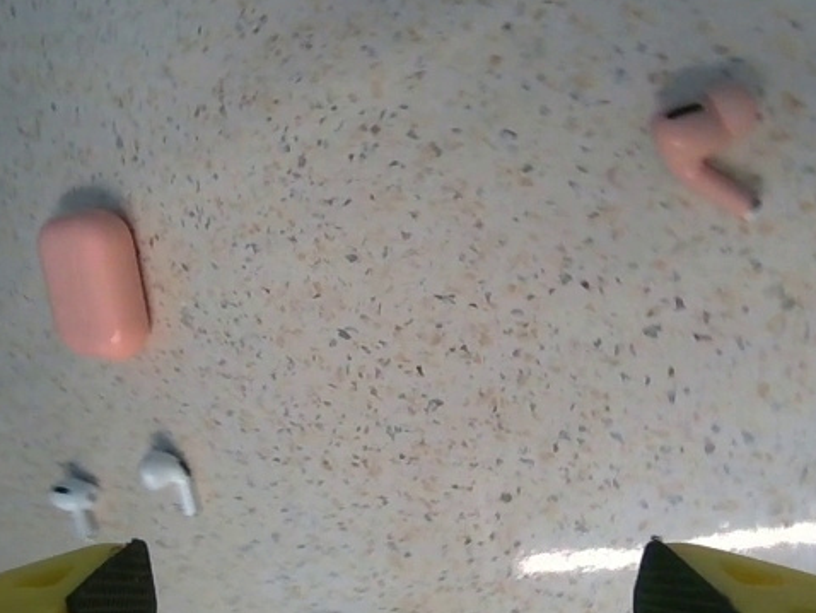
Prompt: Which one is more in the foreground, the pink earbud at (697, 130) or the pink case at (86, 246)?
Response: The pink earbud

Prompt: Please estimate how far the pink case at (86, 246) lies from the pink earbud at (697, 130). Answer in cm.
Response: Approximately 20.8 cm

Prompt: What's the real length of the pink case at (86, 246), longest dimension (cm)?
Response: Approximately 5.7 cm

